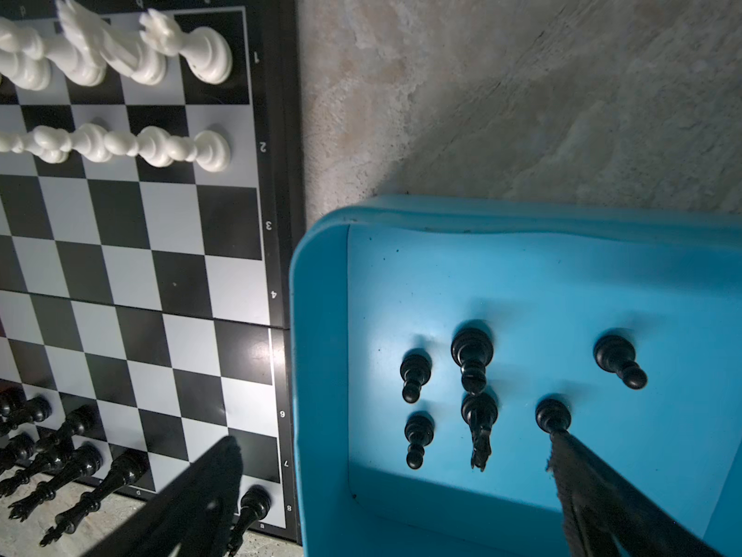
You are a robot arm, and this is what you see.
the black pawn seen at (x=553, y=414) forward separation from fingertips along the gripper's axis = 4.1 centimetres
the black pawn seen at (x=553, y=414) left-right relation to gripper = right
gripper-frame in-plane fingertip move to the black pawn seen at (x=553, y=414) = 7.6 centimetres right, 3.3 centimetres down
